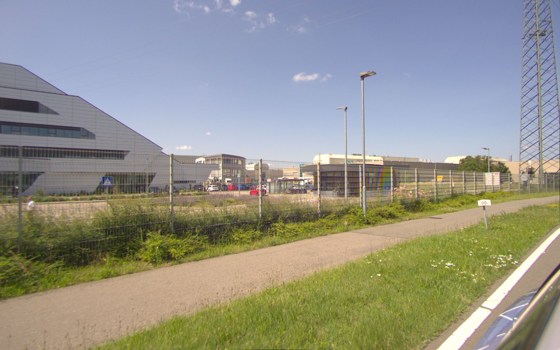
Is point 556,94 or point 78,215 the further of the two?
point 556,94

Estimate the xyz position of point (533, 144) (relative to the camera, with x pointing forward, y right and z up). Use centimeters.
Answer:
(4507, 4005, 400)

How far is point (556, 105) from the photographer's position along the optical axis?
44.7 m

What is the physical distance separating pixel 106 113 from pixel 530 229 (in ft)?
222

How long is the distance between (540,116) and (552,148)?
496cm

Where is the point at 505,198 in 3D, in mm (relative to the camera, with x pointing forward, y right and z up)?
(19570, 15487, -1772)

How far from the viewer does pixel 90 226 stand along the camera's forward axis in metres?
5.59

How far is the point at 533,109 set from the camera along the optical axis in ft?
148

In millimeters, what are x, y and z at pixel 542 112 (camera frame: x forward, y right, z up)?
(43688, 40197, 8612)

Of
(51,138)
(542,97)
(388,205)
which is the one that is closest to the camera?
(388,205)

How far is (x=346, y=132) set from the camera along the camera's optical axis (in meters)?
14.7

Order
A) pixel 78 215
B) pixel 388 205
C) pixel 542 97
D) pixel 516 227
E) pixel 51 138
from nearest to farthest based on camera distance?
pixel 78 215, pixel 516 227, pixel 388 205, pixel 542 97, pixel 51 138

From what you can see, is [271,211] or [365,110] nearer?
[271,211]

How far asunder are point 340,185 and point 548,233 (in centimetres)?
568

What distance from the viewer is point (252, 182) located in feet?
26.0

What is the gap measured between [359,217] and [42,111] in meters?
65.0

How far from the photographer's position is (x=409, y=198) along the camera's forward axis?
14206mm

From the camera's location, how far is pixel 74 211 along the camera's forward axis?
230 inches

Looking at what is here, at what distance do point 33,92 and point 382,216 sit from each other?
66006mm

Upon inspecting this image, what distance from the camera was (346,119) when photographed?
14733mm

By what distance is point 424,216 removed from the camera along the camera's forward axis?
11583 mm

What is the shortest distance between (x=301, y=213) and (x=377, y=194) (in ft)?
15.2

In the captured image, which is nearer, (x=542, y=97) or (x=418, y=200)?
(x=418, y=200)
